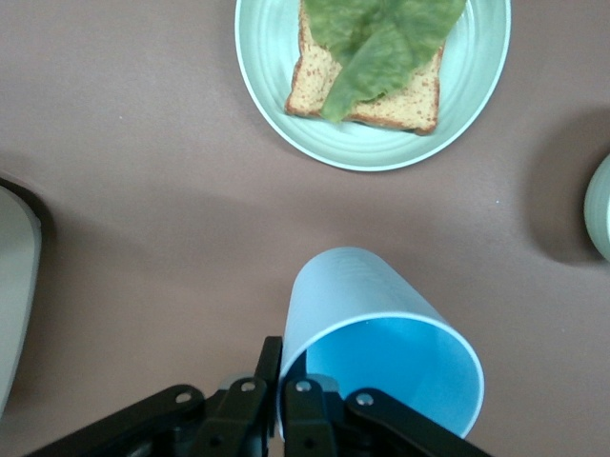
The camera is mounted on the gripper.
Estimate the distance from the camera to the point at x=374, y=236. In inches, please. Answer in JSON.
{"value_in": 12.5}
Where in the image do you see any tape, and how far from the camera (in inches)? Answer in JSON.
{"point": null, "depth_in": null}
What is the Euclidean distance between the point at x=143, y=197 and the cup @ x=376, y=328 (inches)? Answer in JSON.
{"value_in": 8.7}
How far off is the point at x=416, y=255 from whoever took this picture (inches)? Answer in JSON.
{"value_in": 12.7}
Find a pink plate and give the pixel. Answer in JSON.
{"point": null}
